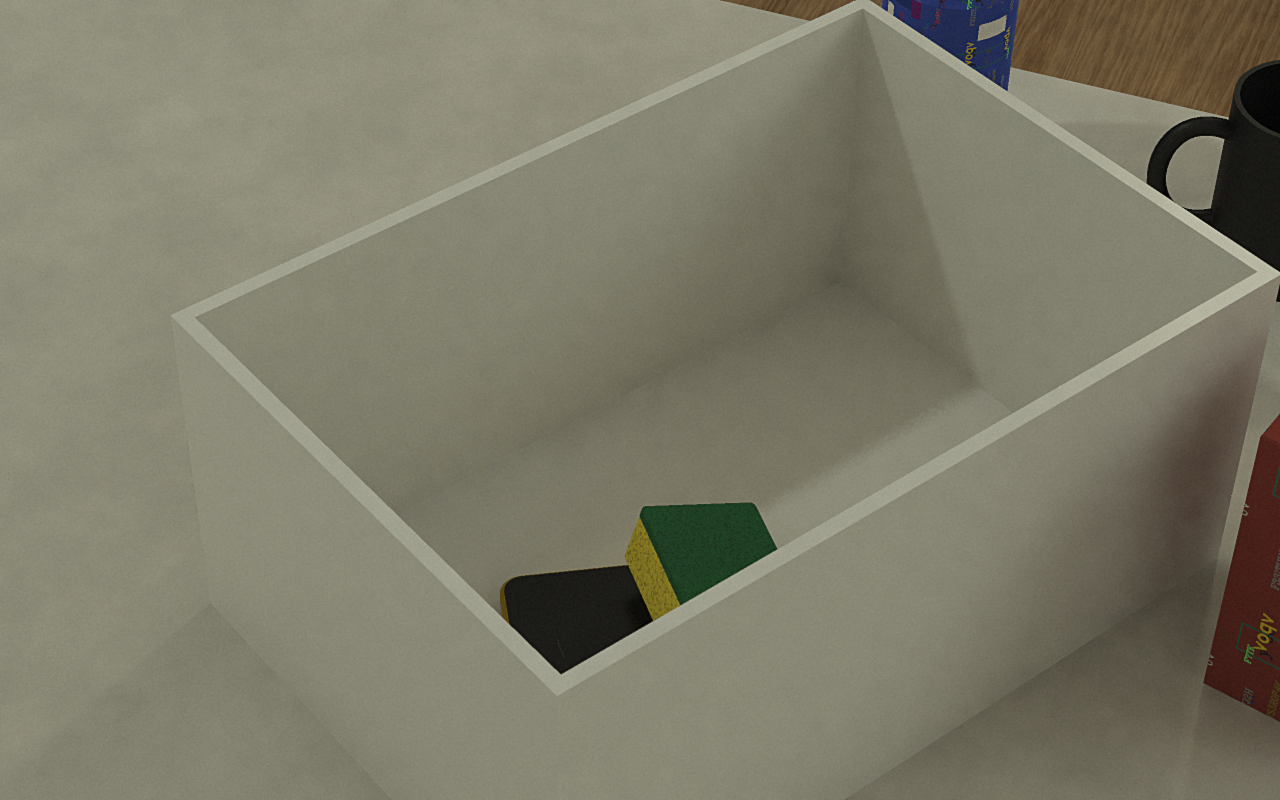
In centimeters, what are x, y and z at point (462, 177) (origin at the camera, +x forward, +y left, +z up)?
(143.1, 9.5, 12.0)

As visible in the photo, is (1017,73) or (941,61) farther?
(1017,73)

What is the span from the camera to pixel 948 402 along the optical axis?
1.298 metres

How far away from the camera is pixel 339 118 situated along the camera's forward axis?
1.469 m

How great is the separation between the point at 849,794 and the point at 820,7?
70.89 inches

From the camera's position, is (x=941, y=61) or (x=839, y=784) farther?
(x=941, y=61)

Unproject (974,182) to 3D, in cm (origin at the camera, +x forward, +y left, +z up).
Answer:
(124.1, -15.6, 10.1)

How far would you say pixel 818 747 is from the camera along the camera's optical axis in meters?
1.078

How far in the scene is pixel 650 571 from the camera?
3.804ft

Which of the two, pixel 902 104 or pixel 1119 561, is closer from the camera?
pixel 1119 561

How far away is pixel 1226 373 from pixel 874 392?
22.0 cm

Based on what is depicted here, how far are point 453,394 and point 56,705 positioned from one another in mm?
224

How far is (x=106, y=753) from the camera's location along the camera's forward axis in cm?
113.2

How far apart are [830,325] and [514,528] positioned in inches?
8.35

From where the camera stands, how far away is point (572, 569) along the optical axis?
47.69 inches

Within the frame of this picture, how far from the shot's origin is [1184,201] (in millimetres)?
1423

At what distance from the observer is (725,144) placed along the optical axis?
1.243m
